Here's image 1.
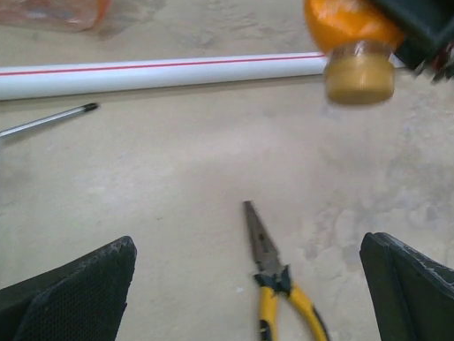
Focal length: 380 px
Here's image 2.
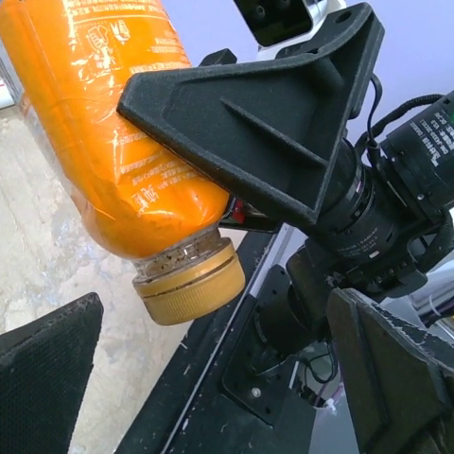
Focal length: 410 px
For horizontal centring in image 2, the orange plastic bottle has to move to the right.
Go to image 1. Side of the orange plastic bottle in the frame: right.
